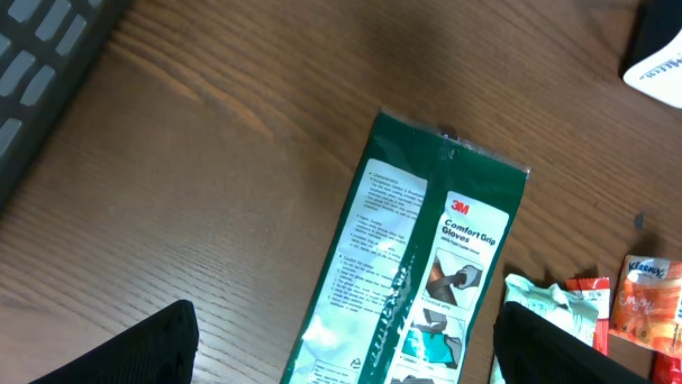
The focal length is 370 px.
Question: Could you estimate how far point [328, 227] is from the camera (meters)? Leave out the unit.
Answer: 0.290

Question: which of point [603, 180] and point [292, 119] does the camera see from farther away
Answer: point [603, 180]

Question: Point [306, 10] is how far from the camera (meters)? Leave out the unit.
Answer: 0.299

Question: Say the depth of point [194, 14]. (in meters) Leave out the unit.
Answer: 0.283

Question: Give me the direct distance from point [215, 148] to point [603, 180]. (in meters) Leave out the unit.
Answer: 0.347

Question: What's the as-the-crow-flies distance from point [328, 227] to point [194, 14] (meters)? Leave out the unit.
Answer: 0.196

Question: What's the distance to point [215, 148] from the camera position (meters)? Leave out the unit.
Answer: 0.279

